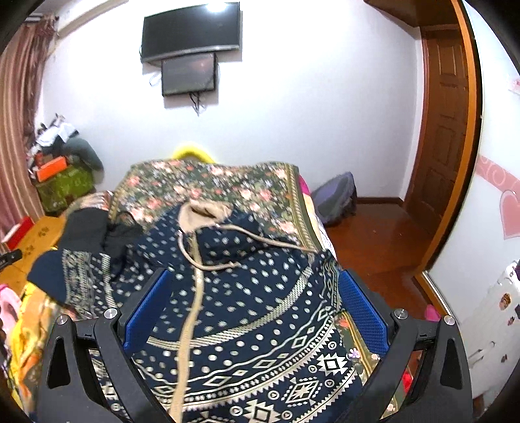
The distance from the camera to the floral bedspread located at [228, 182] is 75.2 centimetres.
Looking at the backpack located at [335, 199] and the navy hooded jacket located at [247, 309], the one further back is the backpack.
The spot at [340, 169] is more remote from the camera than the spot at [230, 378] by 146.1 centimetres.
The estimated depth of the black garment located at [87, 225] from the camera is 45.7 centimetres.
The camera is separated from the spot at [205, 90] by 116.0 centimetres.
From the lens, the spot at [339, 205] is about 140.1 centimetres away.
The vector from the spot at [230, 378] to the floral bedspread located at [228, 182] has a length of 66.7 centimetres.
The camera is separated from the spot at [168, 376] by 16.2 centimetres.
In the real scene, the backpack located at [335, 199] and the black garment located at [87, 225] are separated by 146.9 centimetres, point to point.
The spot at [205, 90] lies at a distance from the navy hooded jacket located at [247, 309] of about 137.8 centimetres.
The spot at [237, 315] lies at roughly 26.1 centimetres from the camera.
